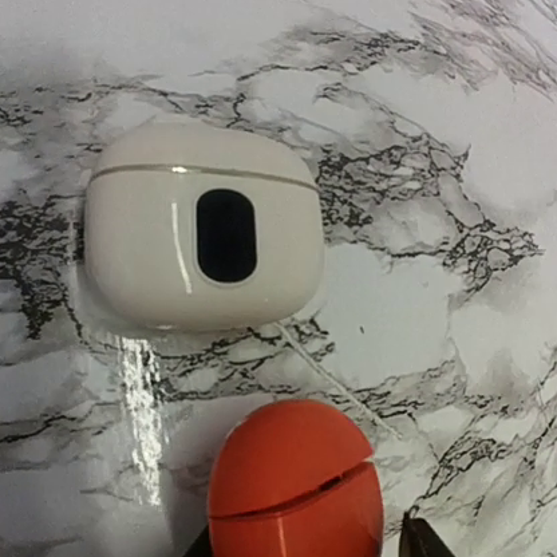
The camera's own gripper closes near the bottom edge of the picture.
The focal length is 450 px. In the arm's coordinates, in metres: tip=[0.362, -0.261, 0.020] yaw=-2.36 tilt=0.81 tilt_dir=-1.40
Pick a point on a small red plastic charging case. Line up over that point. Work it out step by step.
Small red plastic charging case: at (295, 484)
Spot straight below the gripper: (318, 540)
Error right in the picture ≈ -0.013 m
Error up in the picture ≈ 0.017 m
Picture right, in the arm's axes = (cos(yaw), sin(yaw)) = (cos(-2.36), sin(-2.36)) = (-0.710, -0.704)
Picture up, in the arm's axes = (-sin(yaw), cos(yaw)) = (0.704, -0.710)
Move = error right × picture right + error up × picture up = -0.013 × (-0.710, -0.704) + 0.017 × (0.704, -0.710) = (0.021, -0.003) m
Goal = tip + move = (0.362, -0.261) + (0.021, -0.003) = (0.383, -0.264) m
Length of the move = √(0.021² + (-0.003)²) = 0.021 m
Lined up before moving (within 0.02 m)? 0.021 ≥ 0.02, so no
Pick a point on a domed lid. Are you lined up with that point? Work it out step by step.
Domed lid: at (292, 447)
Spot straight below the gripper: (318, 540)
Error right in the picture ≈ -0.012 m
Error up in the picture ≈ 0.023 m
Picture right, in the arm's axes = (cos(yaw), sin(yaw)) = (cos(-2.36), sin(-2.36)) = (-0.710, -0.704)
Picture up, in the arm's axes = (-sin(yaw), cos(yaw)) = (0.704, -0.710)
Move = error right × picture right + error up × picture up = -0.012 × (-0.710, -0.704) + 0.023 × (0.704, -0.710) = (0.025, -0.008) m
Goal = tip + move = (0.362, -0.261) + (0.025, -0.008) = (0.387, -0.269) m
Length of the move = √(0.025² + (-0.008)²) = 0.026 m
Lined up (within 0.02 m)? 0.026 ≥ 0.02, so no
